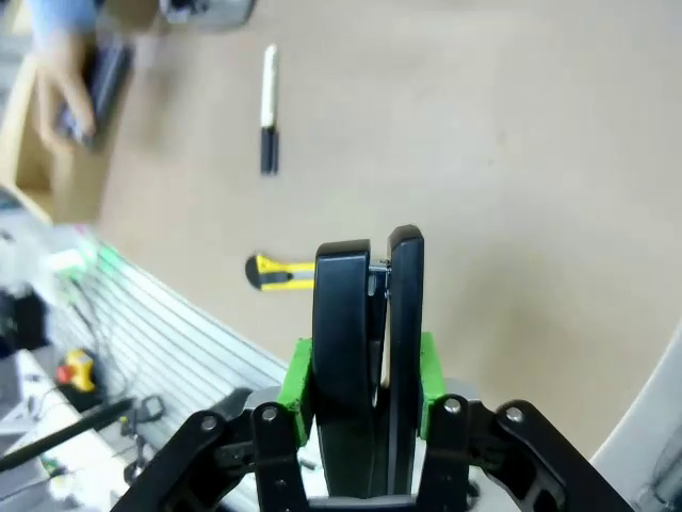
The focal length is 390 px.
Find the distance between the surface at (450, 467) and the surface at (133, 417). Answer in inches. ~32 in
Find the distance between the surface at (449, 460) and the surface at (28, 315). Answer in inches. ~96 in
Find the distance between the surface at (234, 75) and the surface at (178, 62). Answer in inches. ~4 in
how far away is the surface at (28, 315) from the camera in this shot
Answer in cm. ~170 cm
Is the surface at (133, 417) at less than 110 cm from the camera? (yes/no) yes
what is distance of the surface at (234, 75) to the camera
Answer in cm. ~37 cm
